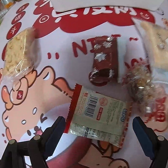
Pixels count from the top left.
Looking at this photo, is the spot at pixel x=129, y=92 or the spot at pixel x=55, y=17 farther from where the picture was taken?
The spot at pixel x=55, y=17.

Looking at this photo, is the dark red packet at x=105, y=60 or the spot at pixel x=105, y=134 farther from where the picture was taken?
The dark red packet at x=105, y=60.

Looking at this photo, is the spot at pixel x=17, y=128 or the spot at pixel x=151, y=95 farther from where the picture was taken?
The spot at pixel x=17, y=128.

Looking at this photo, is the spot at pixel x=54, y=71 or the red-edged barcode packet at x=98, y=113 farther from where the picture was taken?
The spot at pixel x=54, y=71.

